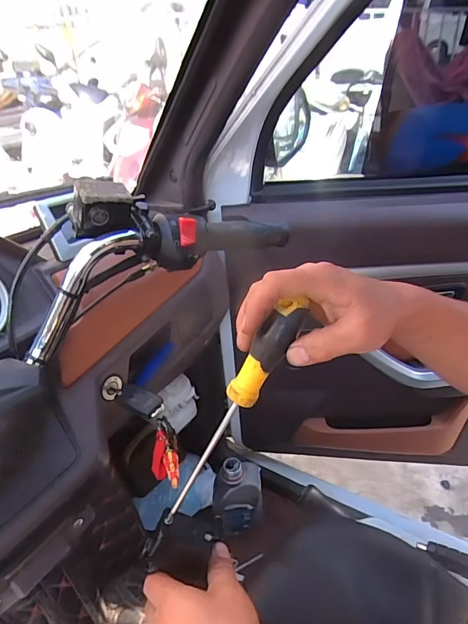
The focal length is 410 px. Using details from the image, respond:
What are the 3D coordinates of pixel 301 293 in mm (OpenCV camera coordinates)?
(52, -14, 314)

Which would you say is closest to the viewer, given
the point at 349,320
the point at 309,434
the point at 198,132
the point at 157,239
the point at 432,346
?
the point at 349,320

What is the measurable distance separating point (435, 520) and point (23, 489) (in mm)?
1154

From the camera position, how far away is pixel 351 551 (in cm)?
50.1

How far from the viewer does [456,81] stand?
84.34 inches

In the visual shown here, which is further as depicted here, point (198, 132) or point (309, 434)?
point (309, 434)

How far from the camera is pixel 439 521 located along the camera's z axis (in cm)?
115.0

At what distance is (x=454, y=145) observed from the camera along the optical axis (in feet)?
3.919

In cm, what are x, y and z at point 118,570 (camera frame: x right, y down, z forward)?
(-19.8, 44.2, 69.3)

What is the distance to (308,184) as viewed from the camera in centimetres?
70.5

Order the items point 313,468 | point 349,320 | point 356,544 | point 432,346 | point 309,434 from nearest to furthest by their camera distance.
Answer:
point 349,320 → point 432,346 → point 356,544 → point 309,434 → point 313,468

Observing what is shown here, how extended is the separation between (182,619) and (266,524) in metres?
0.587

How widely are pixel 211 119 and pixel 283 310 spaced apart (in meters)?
0.414

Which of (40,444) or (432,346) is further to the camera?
(40,444)

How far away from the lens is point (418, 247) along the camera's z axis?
0.678 meters

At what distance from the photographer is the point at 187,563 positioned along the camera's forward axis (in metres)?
0.377

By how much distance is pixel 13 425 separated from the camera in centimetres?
37.5

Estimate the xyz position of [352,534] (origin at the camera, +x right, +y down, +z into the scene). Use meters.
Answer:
(0.150, 0.282, 0.517)

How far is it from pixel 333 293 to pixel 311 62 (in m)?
0.461

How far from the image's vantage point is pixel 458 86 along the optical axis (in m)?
2.183

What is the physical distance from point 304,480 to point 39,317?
0.735m

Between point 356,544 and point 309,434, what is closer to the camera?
point 356,544

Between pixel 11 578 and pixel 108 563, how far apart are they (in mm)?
196
